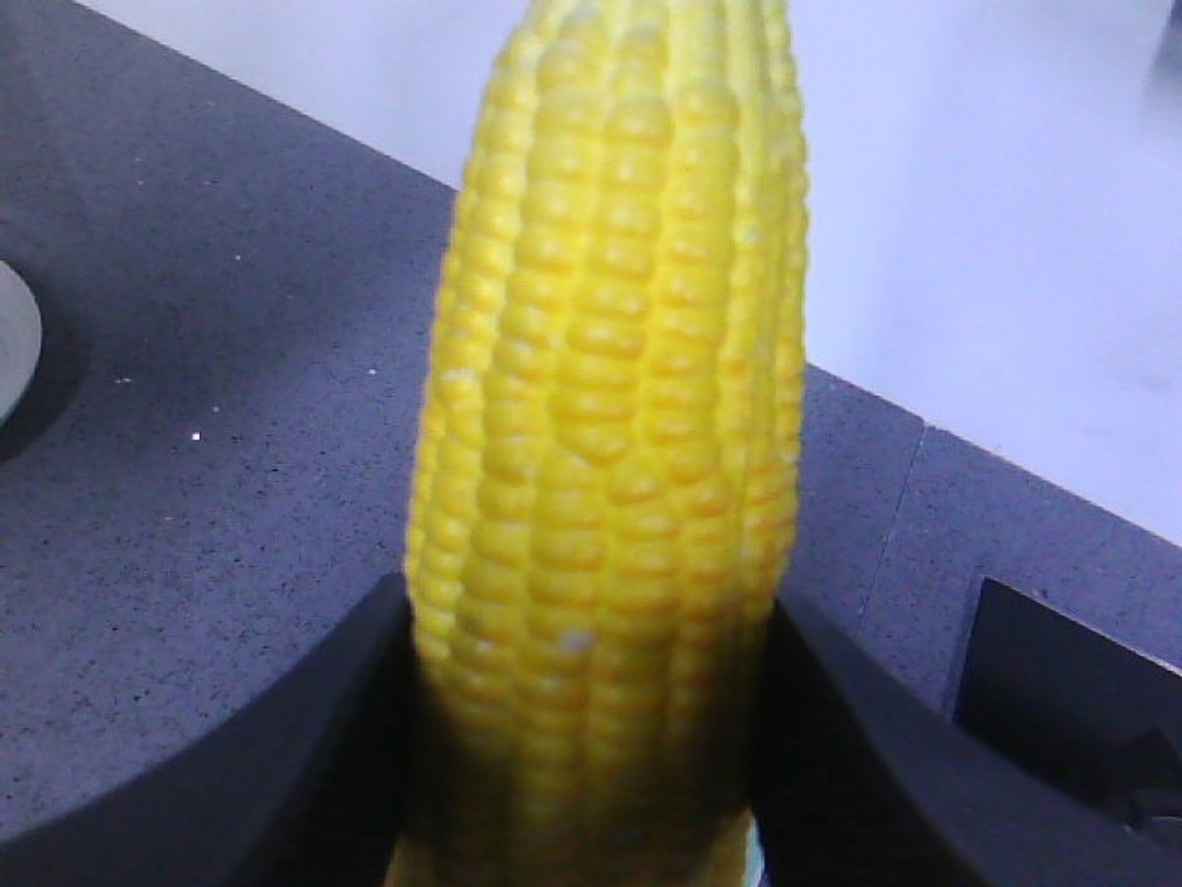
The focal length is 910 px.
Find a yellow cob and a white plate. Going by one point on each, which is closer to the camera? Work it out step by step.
Yellow cob: at (604, 498), depth ≈ 9.5 cm
White plate: at (19, 309), depth ≈ 51.6 cm
Comparison: 9.5 < 51.6
Closer to the camera: yellow cob
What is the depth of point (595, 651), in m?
0.096
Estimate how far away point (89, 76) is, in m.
0.709
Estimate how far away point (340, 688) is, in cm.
8.6
